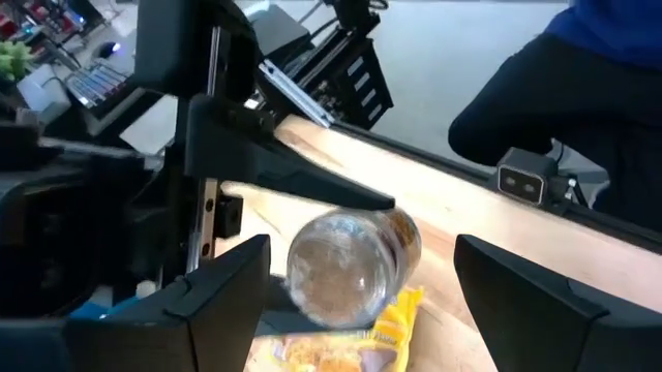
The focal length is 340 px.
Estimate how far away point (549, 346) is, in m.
0.066
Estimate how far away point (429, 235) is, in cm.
37.3
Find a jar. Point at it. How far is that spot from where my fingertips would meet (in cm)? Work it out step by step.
Where the fingertips would meet: at (365, 248), depth ~ 11.0 cm
Jar: at (347, 262), depth ~ 10.4 cm
Ahead = object depth - fingertip depth = 10.4 - 11.0 = -0.6 cm
Right of the fingertips ~ -0.6 cm
Down from the fingertips ~ 0.4 cm
Total distance = sqrt(ahead**2 + right**2 + down**2) = sqrt((-0.6)**2 + (-0.6)**2 + 0.4**2) = 0.9 cm
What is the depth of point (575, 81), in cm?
61.5
